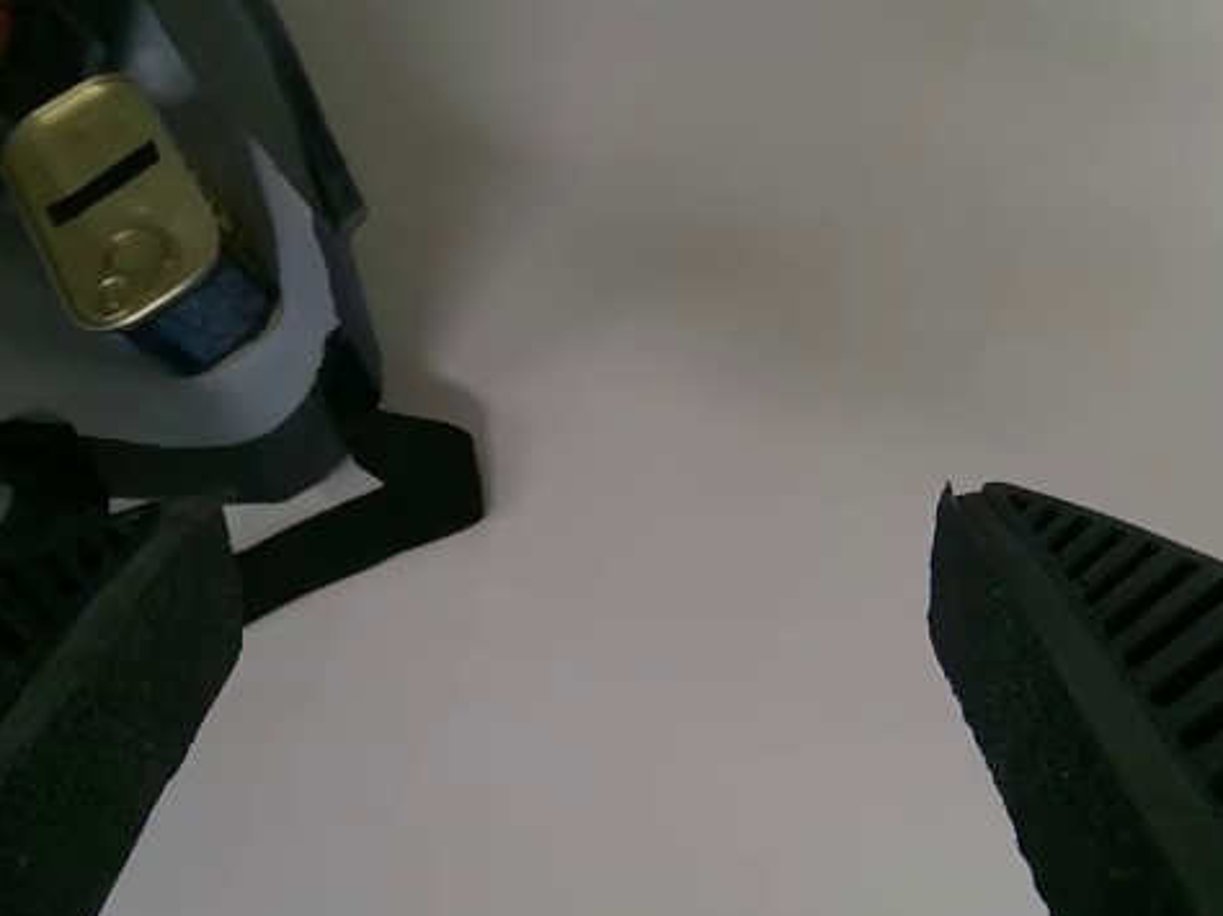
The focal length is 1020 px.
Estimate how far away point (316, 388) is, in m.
0.347
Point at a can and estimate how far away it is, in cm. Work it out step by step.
Position in the image: (148, 261)
Opposite edges: (41, 107), (216, 365)
Apparent span = sqrt((216 - 41)^2 + (365 - 107)^2) = 312 px
Real span ≈ 10.8 cm
Distance = focal length * real span / apparent span = 1020 * 10.8 / 312 = 35.3 cm
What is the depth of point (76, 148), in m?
0.346
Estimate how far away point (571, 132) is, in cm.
37.1
